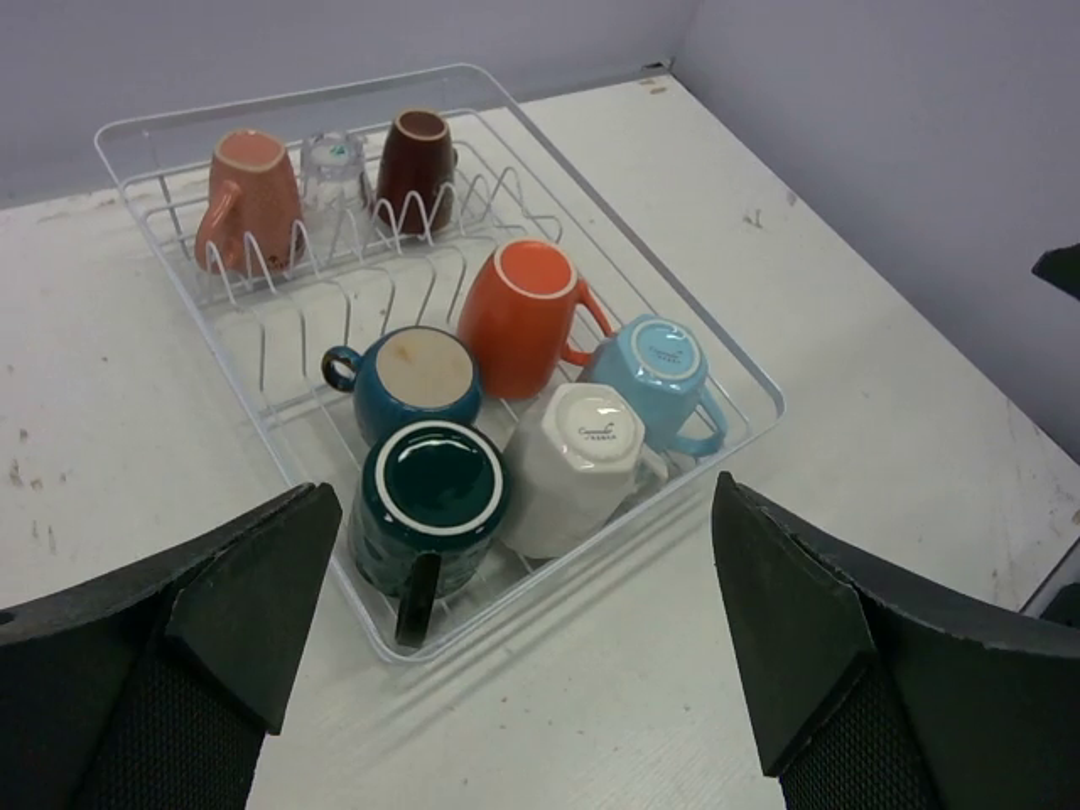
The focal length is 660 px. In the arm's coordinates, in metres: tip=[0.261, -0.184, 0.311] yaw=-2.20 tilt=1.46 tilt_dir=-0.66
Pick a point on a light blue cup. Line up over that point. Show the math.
Light blue cup: at (653, 361)
Going straight down, the gripper lands at: (412, 737)
Offset right in the image ~ 0.115 m
Offset up in the image ~ 0.195 m
Image right, in the arm's axes = (cos(yaw), sin(yaw)) = (cos(-2.20), sin(-2.20)) = (-0.589, -0.808)
Image up, in the arm's axes = (-sin(yaw), cos(yaw)) = (0.808, -0.589)
Move = offset right * image right + offset up * image up = 0.115 * (-0.589, -0.808) + 0.195 * (0.808, -0.589) = (0.090, -0.208) m
Target = tip + move = (0.261, -0.184) + (0.090, -0.208) = (0.351, -0.392) m
Length of the move = sqrt(0.090**2 + (-0.208)**2) = 0.227 m
Lined up to begin with (within 0.02 m)? 0.227 >= 0.02, so no
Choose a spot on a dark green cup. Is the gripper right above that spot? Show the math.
Dark green cup: at (429, 505)
Going straight down, the gripper lands at: (412, 737)
Offset right in the image ~ -0.010 m (measured parallel to the ground, though from here the point appears right of the landing spot)
Offset up in the image ~ 0.095 m
Image right, in the arm's axes = (cos(yaw), sin(yaw)) = (cos(-2.20), sin(-2.20)) = (-0.589, -0.808)
Image up, in the arm's axes = (-sin(yaw), cos(yaw)) = (0.808, -0.589)
Move = offset right * image right + offset up * image up = -0.010 * (-0.589, -0.808) + 0.095 * (0.808, -0.589) = (0.083, -0.048) m
Target = tip + move = (0.261, -0.184) + (0.083, -0.048) = (0.344, -0.232) m
Length of the move = sqrt(0.083**2 + (-0.048)**2) = 0.096 m
Lined up (within 0.02 m)? 0.096 >= 0.02, so no
